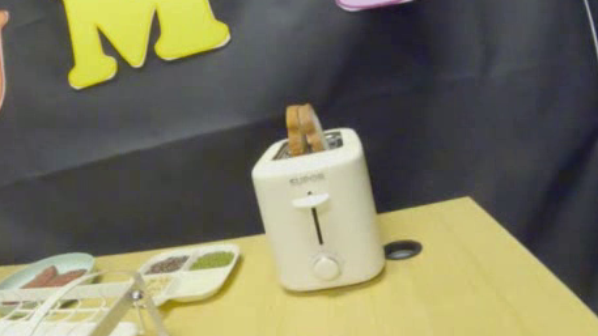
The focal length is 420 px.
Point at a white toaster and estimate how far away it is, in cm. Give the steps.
Position in the image: (313, 188)
Endpoints: (263, 224), (373, 199)
Size in pixels = √((373 − 263)² + (224 − 199)²) = 113 px
True size ≈ 11.2 cm
Depth = focal length × true size ÷ size in pixels = 420 × 11.2 ÷ 113 = 41.6 cm
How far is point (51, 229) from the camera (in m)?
0.787
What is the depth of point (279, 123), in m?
0.719
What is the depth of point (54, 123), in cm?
72.7
